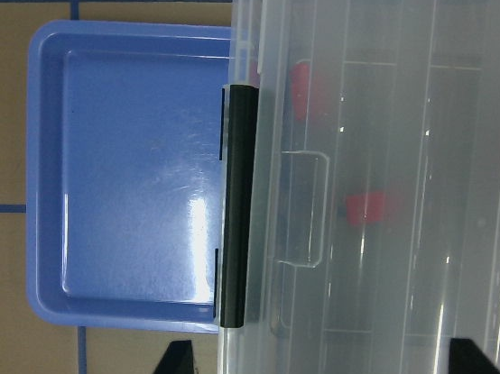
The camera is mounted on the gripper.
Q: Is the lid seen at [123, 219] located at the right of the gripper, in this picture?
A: No
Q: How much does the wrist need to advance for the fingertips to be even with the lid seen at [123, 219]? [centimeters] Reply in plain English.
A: The remaining forward travel before the fingers are even with the lid seen at [123, 219] is 32.1 cm.
